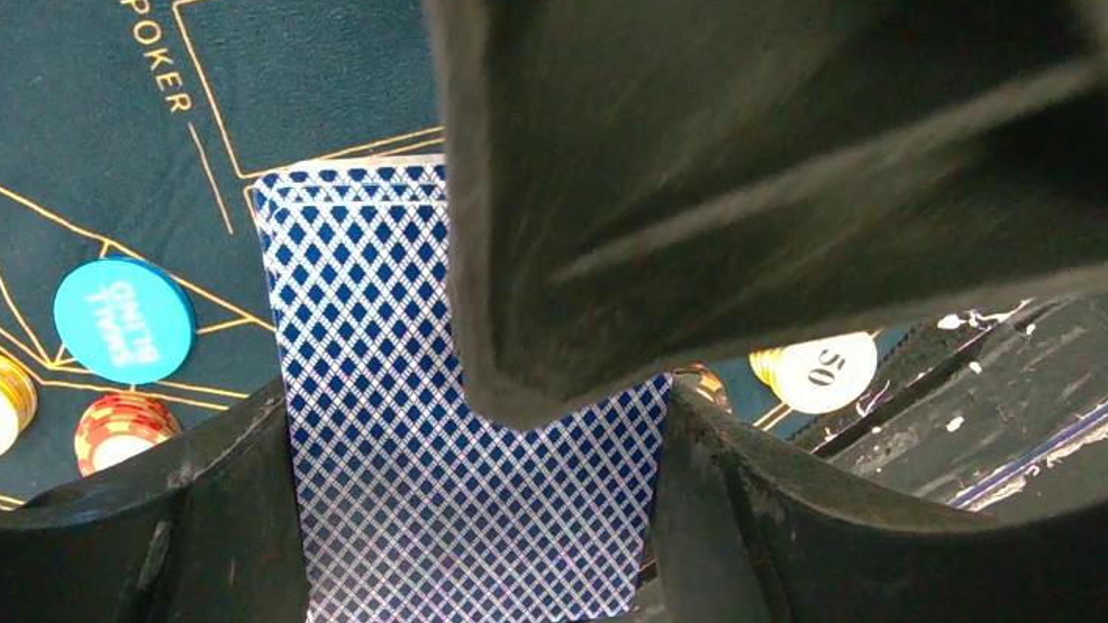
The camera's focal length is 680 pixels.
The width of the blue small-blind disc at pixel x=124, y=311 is 2.0 in.
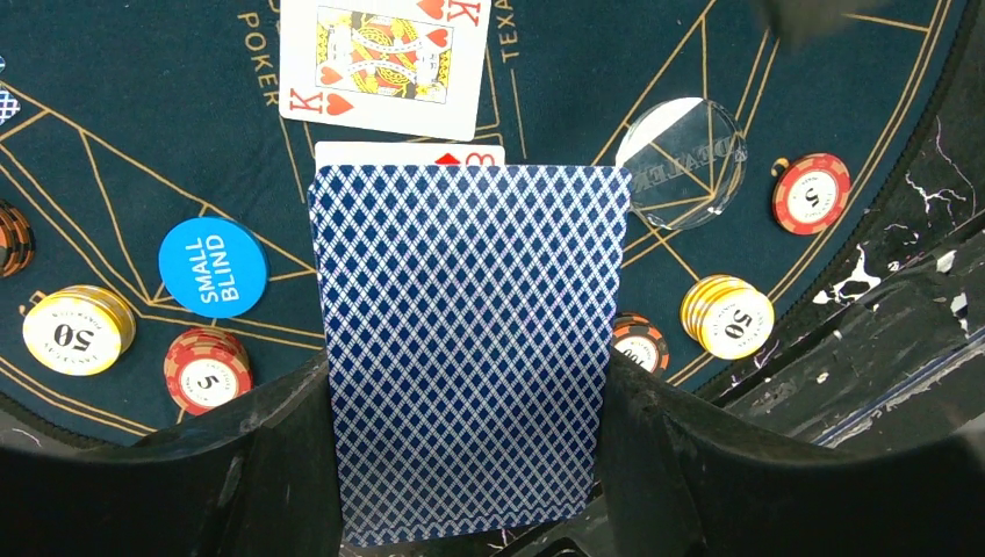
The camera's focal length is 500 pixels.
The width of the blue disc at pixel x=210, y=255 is 2.0 in.
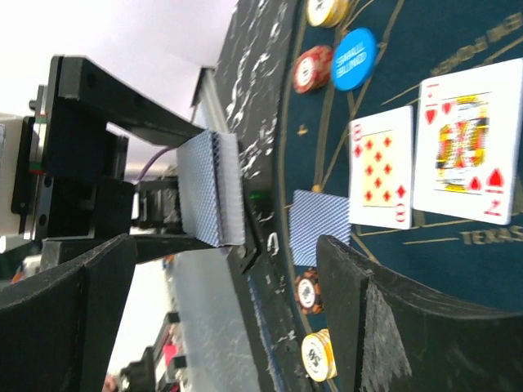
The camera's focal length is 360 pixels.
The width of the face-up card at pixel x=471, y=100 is 2.4 in.
